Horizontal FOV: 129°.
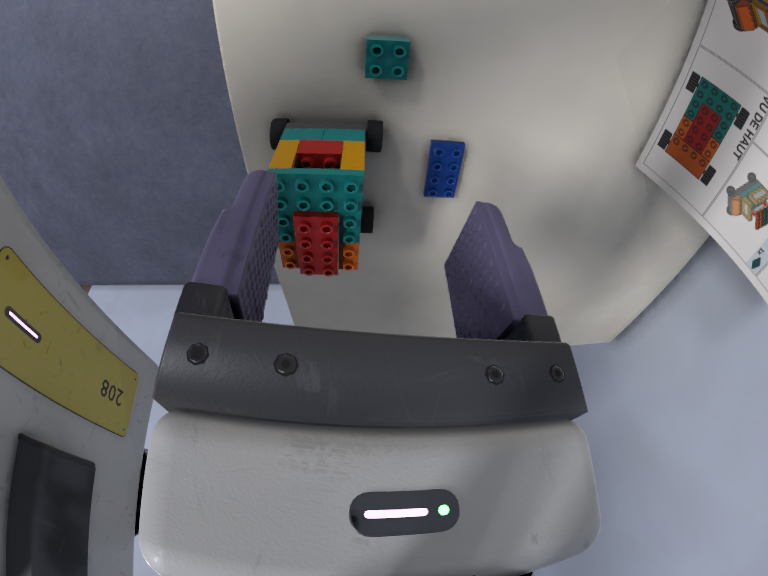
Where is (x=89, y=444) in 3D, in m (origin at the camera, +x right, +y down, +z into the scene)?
(-0.254, 0.135, 0.196)

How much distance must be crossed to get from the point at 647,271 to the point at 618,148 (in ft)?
0.937

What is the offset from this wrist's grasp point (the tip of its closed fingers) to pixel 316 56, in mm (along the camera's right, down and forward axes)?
(-48, -155, 92)

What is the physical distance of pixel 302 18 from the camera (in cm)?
19.4

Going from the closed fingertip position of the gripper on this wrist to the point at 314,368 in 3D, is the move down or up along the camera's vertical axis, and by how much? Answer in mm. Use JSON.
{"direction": "down", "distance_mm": 40}

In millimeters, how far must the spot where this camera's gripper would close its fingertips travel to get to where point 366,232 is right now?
221

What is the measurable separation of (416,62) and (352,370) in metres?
0.256

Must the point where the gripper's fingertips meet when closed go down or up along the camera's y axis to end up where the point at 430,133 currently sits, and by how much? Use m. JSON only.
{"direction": "up", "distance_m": 0.113}

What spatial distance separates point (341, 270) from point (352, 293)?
52mm

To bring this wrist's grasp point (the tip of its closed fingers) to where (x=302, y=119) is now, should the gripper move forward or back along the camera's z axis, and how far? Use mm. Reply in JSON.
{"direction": "forward", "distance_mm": 138}

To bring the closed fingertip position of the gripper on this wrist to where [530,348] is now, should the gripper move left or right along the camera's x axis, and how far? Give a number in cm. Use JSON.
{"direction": "right", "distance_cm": 4.0}

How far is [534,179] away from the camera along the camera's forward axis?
0.323 meters

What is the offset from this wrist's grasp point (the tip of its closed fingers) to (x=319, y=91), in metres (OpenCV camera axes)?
(-0.048, -0.137, 0.118)

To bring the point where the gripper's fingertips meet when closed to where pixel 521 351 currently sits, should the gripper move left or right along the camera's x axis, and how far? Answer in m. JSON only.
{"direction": "right", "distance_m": 0.037}

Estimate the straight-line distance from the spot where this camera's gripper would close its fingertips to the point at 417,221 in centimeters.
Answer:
25.1

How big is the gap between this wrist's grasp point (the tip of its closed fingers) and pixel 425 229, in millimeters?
261

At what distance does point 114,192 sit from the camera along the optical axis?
3.687ft

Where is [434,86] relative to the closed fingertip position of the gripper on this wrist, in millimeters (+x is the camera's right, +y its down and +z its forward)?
(46, -141, 117)

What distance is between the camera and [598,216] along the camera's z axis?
1.187 ft

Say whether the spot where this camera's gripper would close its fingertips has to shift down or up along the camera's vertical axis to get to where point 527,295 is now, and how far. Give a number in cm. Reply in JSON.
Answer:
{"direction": "down", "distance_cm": 2.7}
